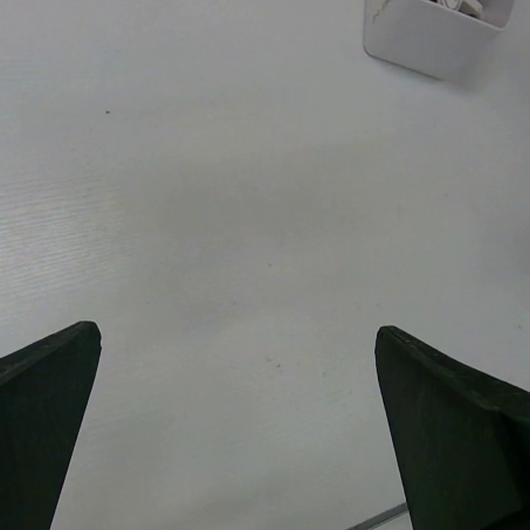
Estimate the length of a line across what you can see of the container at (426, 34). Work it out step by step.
Actual span ≈ 10.8 cm
Edge pixels: (363, 36), (496, 36)
Span in the image = 496 − 363 = 133 px
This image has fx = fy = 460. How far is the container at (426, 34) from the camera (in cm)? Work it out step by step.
Distance = focal length × actual span / span in the image = 460 × 10.8 / 133 = 37.4 cm
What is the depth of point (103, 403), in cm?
28.3
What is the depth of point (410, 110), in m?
0.41
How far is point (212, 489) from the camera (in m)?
0.29
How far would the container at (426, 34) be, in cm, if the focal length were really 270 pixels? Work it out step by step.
Distance = focal length × actual span / span in the image = 270 × 10.8 / 133 = 21.9 cm
